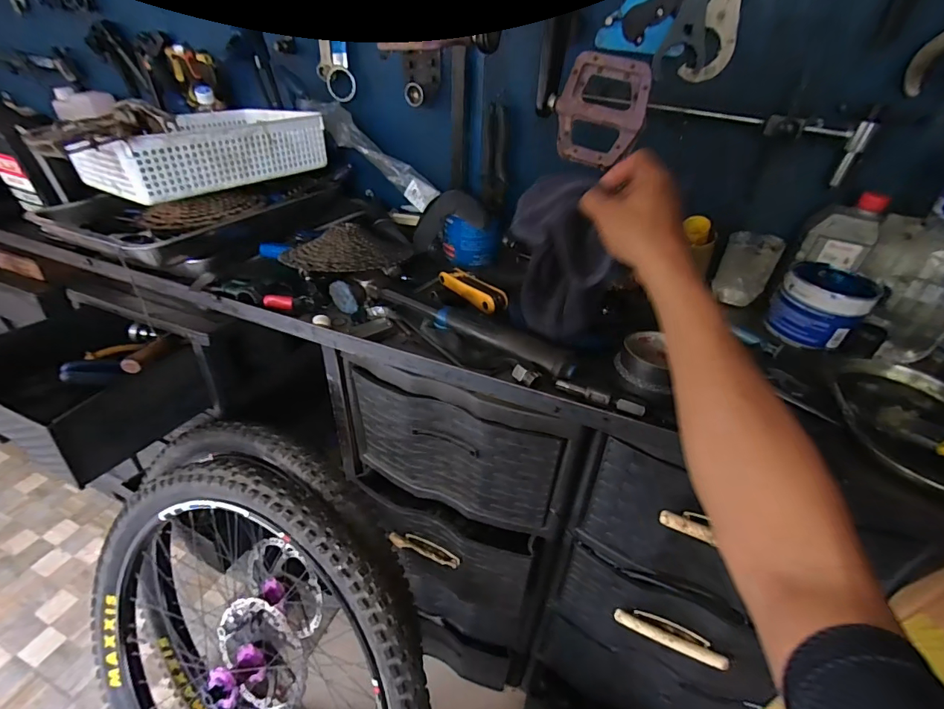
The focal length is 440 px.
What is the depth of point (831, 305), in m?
0.577
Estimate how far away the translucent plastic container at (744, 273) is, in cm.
68.3
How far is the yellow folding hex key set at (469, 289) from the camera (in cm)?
66.8
